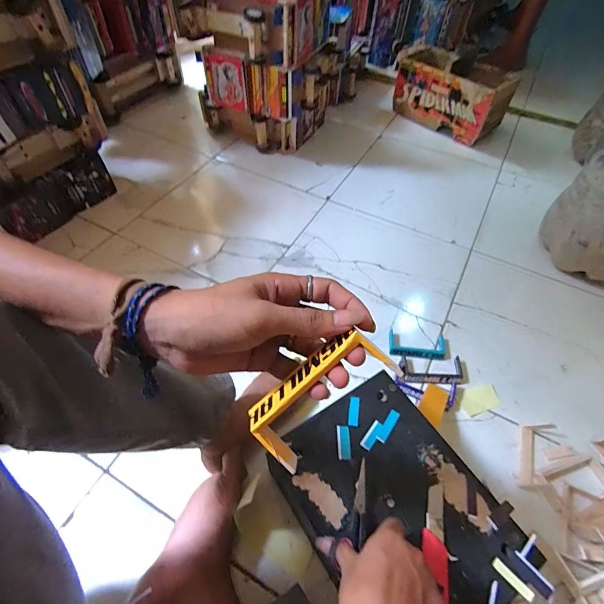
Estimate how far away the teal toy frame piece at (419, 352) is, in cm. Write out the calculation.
Edges: (388, 342), (446, 348)
Actual size ≈ 11.5 cm
Size in pixels = √((446 - 388)² + (348 - 342)²) = 58 px
Focal length ≈ 350 px
Depth = focal length · actual size / size in pixels = 350 · 11.5 / 58 = 69.4 cm
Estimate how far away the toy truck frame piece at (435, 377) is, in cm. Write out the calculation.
Edges: (401, 370), (463, 369)
Actual size ≈ 11.7 cm
Size in pixels = √((463 - 401)² + (370 - 369)²) = 62 px
Depth = focal length · actual size / size in pixels = 350 · 11.7 / 62 = 66.0 cm
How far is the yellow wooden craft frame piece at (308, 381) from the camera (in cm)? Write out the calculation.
Edges: (265, 448), (377, 346)
Actual size ≈ 10.9 cm
Size in pixels = √((377 - 265)² + (448 - 346)²) = 151 px
Depth = focal length · actual size / size in pixels = 350 · 10.9 / 151 = 25.3 cm
